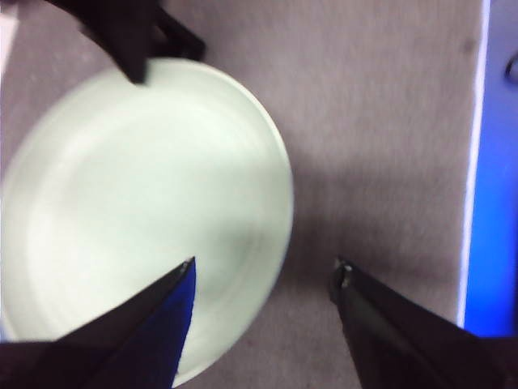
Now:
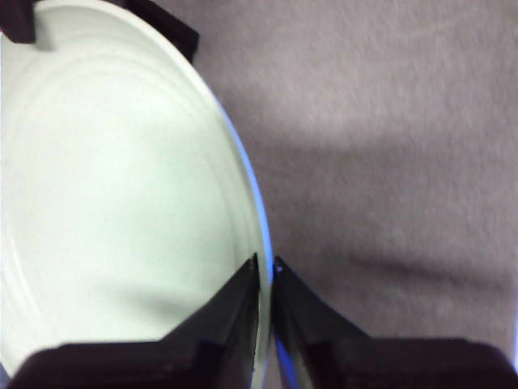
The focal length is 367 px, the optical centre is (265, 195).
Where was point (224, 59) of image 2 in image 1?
[227, 64]
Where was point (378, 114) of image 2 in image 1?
[355, 108]
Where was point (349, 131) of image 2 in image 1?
[331, 122]
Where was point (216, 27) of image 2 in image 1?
[221, 37]
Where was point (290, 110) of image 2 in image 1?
[283, 106]
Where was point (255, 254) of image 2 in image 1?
on the gripper
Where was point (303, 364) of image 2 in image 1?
on the gripper
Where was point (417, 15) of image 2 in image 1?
[387, 30]
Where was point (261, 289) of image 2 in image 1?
on the gripper
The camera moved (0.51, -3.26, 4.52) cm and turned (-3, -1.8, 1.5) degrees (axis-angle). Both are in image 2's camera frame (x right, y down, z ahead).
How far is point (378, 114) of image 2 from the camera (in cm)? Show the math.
Same point in image 1: (355, 108)
Lens distortion: small
Corrected for the turn = (355, 108) rotated by (3, 1.8, -1.5) degrees = (366, 84)
Disparity in y = 84 - 114 = -30 px
Pixels from centre = 84 - 195 = -111 px
Depth = (focal length * move down - pixels from centre * move ahead) / disparity = (367 * (-3.26) - (-111) * 4.52) / (-30) = (-1196.42 - (-501.72)) / (-30) = -694.7 / (-30) = 23.2 cm
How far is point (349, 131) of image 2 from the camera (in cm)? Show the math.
Same point in image 1: (331, 122)
Lens distortion: small
Corrected for the turn = (331, 122) rotated by (3, 1.8, -1.5) degrees = (342, 99)
Disparity in y = 99 - 131 = -32 px
Pixels from centre = 99 - 195 = -96 px
Depth = (focal length * move down - pixels from centre * move ahead) / disparity = (367 * (-3.26) - (-96) * 4.52) / (-32) = (-1196.42 - (-433.92)) / (-32) = -762.5 / (-32) = 23.8 cm
